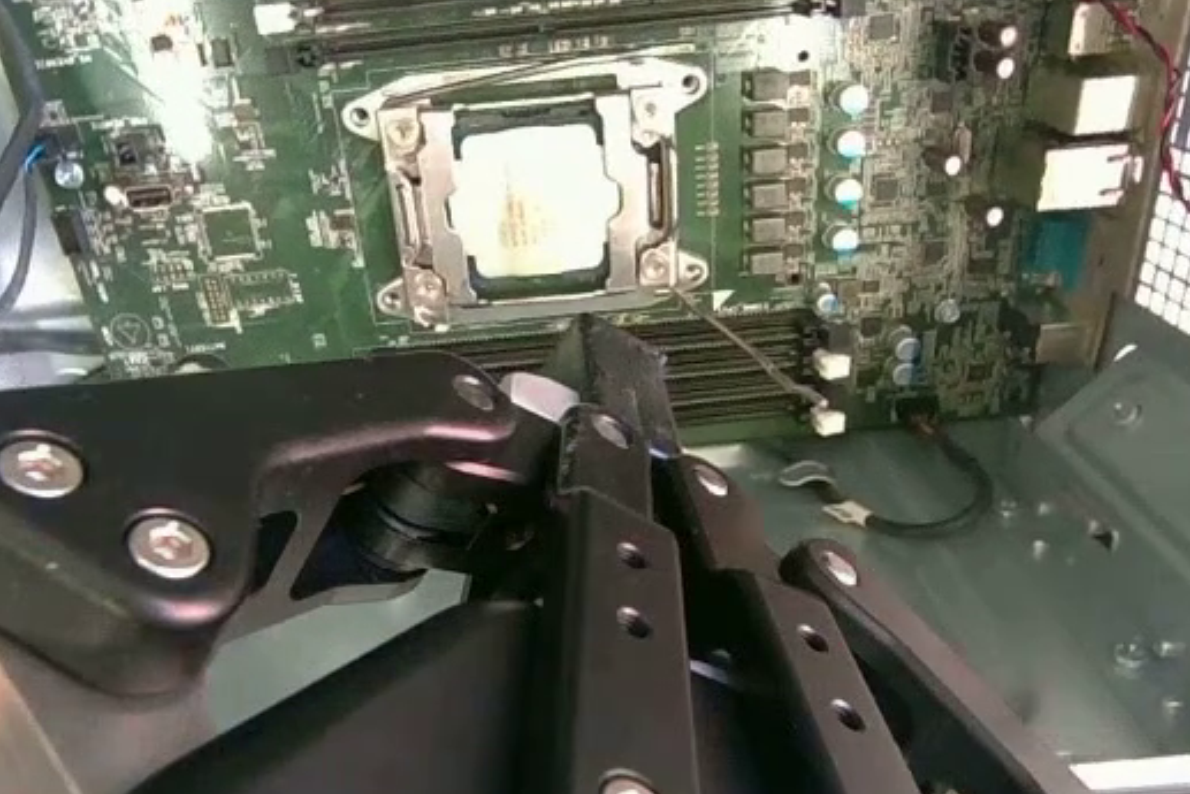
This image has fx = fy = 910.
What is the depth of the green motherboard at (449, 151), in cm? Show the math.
Real size ≈ 28.7 cm
Endpoints: (44, 151), (1009, 151)
Size in pixels = 1009 − 44 = 965 px
Depth = focal length × real size / size in pixels = 910 × 28.7 / 965 = 27.1 cm
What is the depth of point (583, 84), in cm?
26.0
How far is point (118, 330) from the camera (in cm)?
29.5
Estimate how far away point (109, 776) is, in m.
0.064
